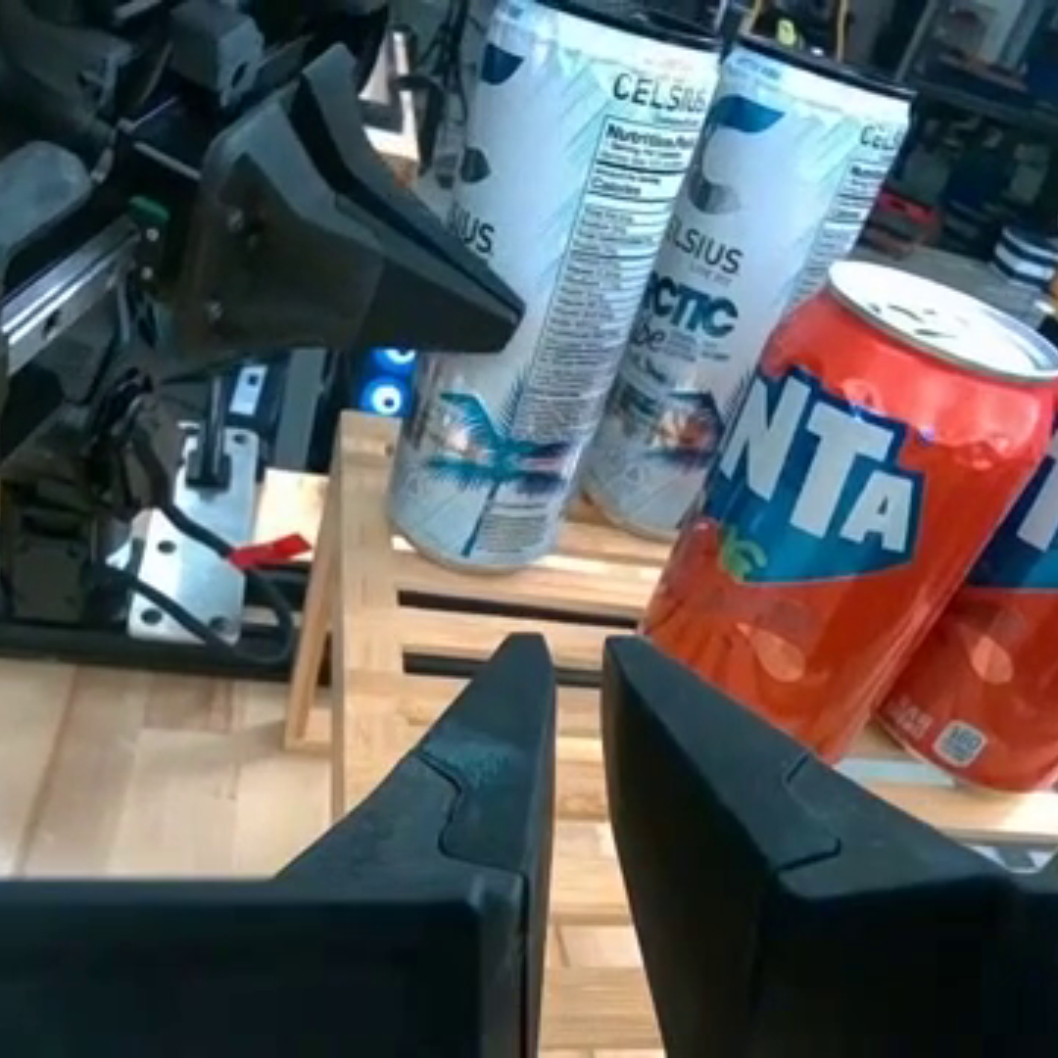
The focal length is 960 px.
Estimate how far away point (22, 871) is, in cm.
35.2
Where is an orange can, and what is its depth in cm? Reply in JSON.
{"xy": [894, 421], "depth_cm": 19.0}
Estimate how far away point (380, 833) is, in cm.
6.3
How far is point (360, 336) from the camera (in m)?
0.232
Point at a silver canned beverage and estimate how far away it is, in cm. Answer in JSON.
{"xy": [809, 121], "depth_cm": 25.7}
